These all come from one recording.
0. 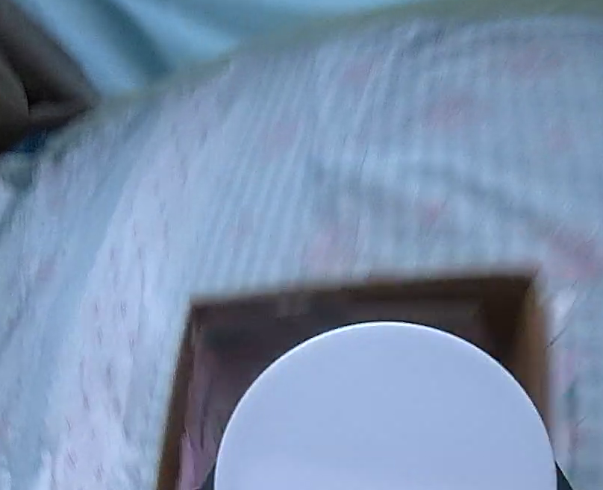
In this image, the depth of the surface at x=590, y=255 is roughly 240 millimetres.
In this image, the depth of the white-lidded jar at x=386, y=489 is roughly 74 millimetres.
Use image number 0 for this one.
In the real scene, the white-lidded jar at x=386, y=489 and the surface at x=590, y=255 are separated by 233 millimetres, point to point.
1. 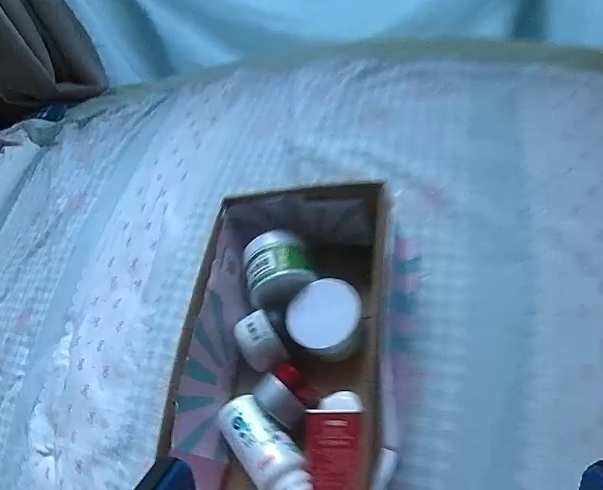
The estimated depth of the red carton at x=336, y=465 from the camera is 323 millimetres.
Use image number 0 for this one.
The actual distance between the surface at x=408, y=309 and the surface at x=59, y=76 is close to 1025 millimetres.
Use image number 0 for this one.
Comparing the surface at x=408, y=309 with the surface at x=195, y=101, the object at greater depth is the surface at x=195, y=101.
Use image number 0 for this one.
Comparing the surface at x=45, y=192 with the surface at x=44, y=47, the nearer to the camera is the surface at x=45, y=192.
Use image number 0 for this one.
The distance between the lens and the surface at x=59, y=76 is 895 millimetres.
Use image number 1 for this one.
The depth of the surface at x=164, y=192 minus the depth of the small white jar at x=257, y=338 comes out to 251 millimetres.
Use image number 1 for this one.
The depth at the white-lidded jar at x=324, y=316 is 412 millimetres.
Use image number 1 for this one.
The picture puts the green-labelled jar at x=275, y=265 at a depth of 432 millimetres.
